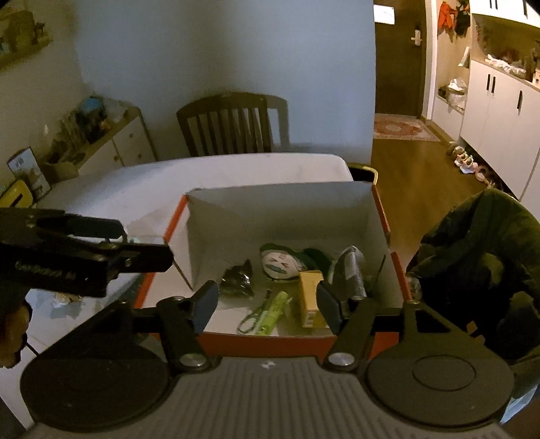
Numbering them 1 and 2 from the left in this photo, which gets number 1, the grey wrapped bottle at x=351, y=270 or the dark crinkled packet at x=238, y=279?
The dark crinkled packet.
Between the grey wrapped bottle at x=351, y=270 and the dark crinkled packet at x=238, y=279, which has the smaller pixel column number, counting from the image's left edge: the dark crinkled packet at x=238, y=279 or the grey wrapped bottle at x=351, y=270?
The dark crinkled packet.
